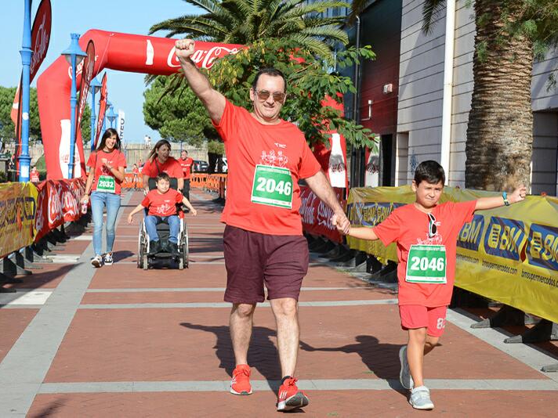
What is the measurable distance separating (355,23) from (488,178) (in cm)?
2633

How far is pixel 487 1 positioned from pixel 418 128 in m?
16.8

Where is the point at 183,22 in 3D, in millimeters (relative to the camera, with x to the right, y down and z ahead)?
(-3325, -6527, 30186)

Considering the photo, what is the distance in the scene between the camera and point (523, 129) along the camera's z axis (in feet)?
37.3

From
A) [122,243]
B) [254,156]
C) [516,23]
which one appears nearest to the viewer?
[254,156]

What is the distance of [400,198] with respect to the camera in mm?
11829

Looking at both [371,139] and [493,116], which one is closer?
[493,116]

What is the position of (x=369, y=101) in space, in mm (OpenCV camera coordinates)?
(3650, -4345, 34895)

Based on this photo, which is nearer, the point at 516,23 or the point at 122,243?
the point at 516,23

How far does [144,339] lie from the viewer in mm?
7525

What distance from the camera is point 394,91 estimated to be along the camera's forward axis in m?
31.2

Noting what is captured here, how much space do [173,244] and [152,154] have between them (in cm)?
142

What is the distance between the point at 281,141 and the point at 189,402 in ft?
5.75

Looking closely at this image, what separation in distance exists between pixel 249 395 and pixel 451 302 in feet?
15.1

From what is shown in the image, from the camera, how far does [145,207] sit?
13.1 m

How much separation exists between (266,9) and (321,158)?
9.96m

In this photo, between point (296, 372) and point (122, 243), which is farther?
point (122, 243)

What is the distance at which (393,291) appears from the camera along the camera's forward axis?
11.1 meters

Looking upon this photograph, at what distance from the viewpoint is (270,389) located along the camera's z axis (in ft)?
19.2

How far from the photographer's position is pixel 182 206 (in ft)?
43.6

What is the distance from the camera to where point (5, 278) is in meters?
11.0

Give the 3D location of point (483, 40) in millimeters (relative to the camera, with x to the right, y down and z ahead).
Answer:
(2749, -2275, 11664)

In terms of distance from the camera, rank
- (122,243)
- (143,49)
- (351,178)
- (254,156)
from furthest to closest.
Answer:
(351,178)
(143,49)
(122,243)
(254,156)
